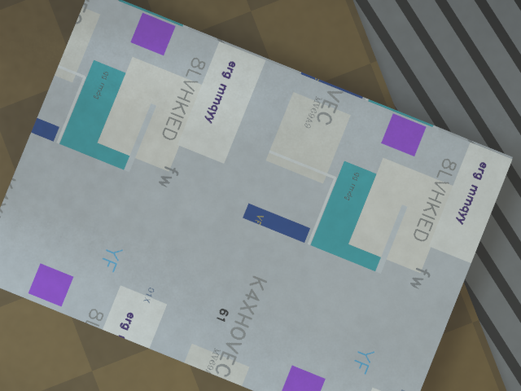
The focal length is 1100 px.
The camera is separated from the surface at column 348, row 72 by 473 millimetres.
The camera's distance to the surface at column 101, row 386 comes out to 469 millimetres.
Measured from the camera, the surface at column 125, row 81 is 446 millimetres away.
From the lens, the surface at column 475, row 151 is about 445 millimetres away.
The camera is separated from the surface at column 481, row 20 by 475 millimetres.
